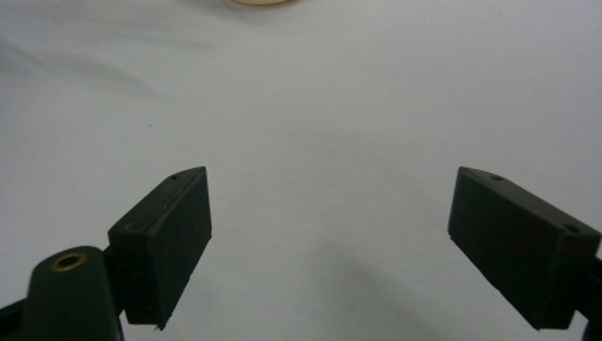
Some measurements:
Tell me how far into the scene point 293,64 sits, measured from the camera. I'd say 22.9cm.
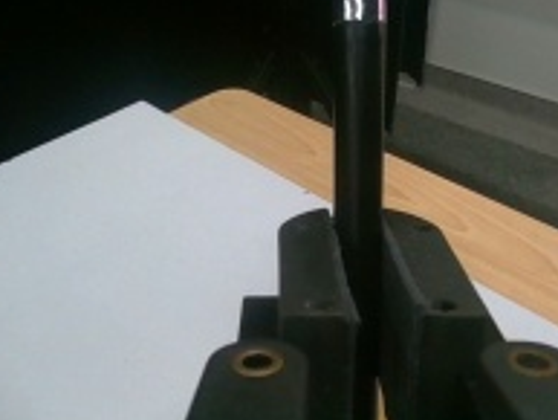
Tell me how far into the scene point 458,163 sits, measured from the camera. I'd say 155.7cm.
